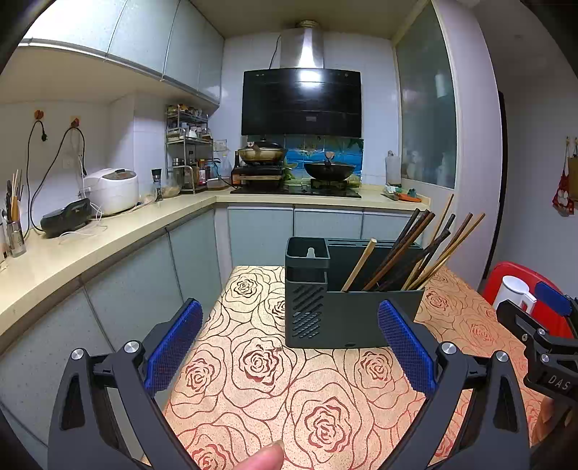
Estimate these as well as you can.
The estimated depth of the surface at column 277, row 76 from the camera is 127.8 cm.
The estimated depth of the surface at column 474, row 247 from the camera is 82.0 cm.
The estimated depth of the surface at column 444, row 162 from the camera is 87.5 cm.
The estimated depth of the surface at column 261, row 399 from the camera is 23.6 cm.
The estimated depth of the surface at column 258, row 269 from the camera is 59.5 cm.
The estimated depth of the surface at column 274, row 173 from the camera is 124.8 cm.
